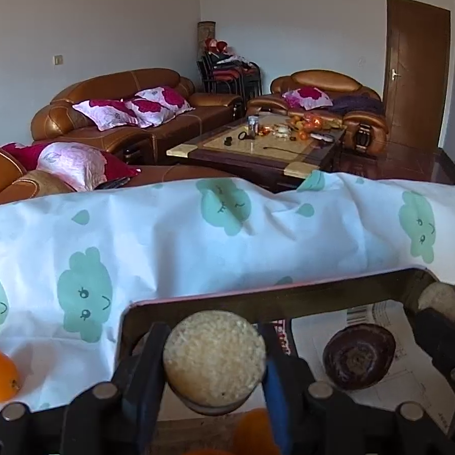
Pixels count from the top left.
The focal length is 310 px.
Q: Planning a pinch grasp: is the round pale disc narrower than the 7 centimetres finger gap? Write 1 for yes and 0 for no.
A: 1
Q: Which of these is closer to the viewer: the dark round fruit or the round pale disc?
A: In the comparison between the dark round fruit and the round pale disc, the closer to the camera is the round pale disc.
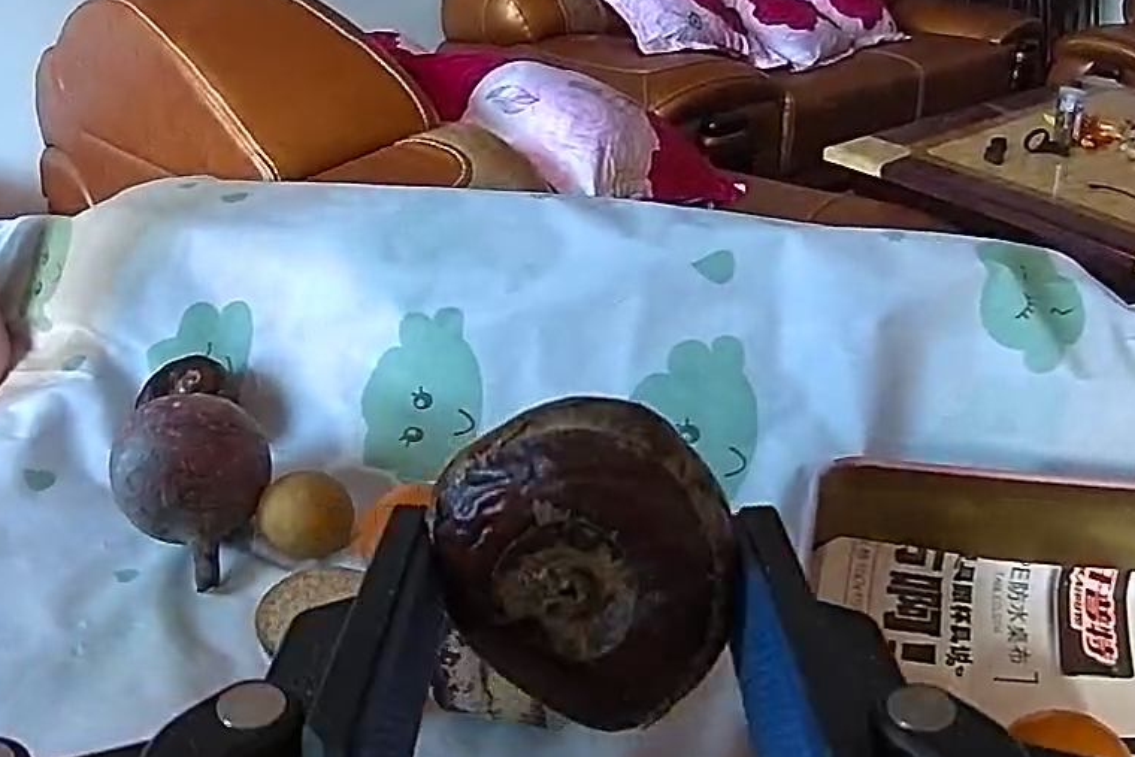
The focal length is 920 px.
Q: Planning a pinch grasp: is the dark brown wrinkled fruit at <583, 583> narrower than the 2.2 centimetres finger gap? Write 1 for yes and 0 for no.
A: 0
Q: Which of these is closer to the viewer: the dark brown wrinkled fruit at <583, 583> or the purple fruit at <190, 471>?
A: In the comparison between the dark brown wrinkled fruit at <583, 583> and the purple fruit at <190, 471>, the closer to the camera is the dark brown wrinkled fruit.
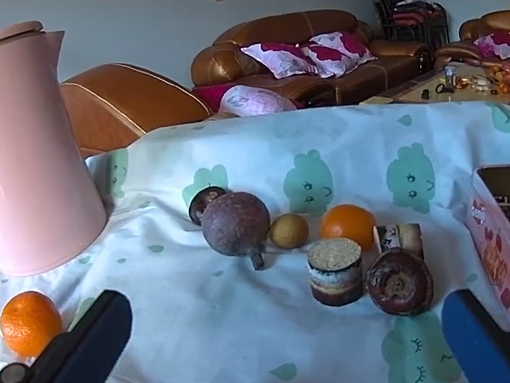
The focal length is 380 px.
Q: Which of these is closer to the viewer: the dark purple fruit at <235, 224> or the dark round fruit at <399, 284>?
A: In the comparison between the dark purple fruit at <235, 224> and the dark round fruit at <399, 284>, the closer to the camera is the dark round fruit.
